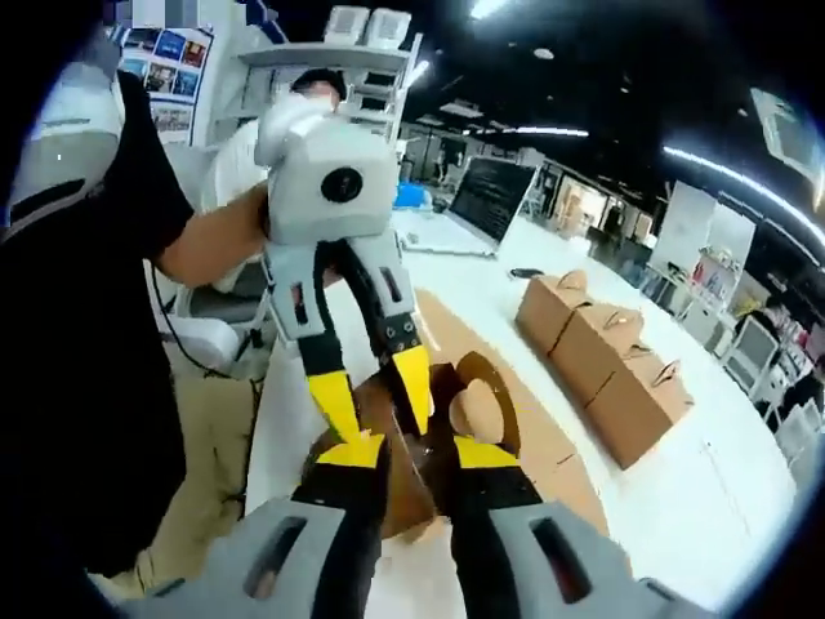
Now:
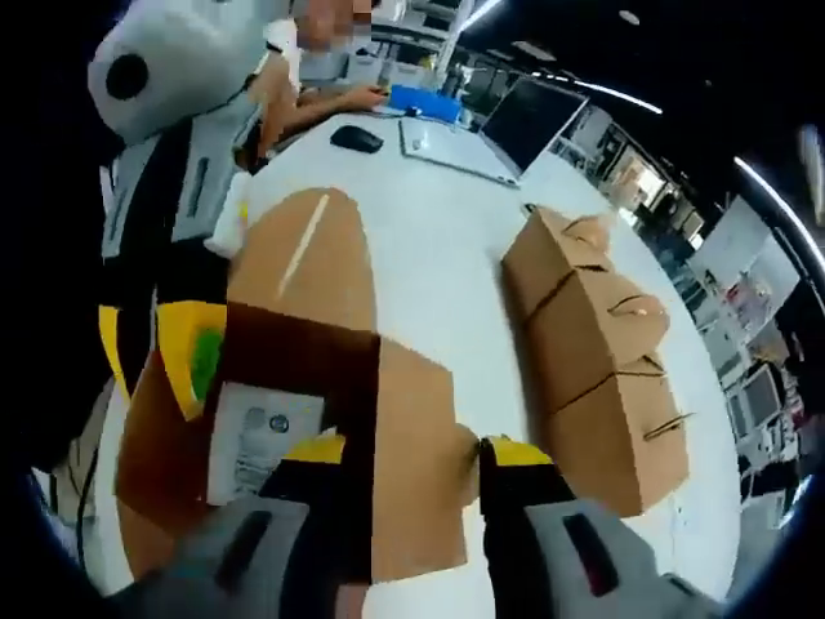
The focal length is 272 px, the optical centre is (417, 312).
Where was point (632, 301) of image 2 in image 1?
[615, 316]
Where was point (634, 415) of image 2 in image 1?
[644, 379]
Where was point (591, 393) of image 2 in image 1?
[610, 381]
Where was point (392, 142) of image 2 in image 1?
hidden
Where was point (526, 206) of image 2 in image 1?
[511, 272]
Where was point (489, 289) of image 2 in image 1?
[517, 342]
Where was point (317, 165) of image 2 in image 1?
hidden
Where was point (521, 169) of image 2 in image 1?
[496, 240]
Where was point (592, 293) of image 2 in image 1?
[591, 321]
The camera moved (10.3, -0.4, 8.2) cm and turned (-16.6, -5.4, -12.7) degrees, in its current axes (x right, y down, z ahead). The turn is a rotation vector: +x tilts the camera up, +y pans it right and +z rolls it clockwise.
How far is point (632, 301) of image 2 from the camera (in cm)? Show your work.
Same point in image 1: (615, 316)
Lens distortion: too large to triangulate
Depth by eye: about 16.7 cm
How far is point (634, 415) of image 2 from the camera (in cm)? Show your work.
Same point in image 1: (644, 379)
Lens distortion: too large to triangulate
Depth by eye: about 11.9 cm
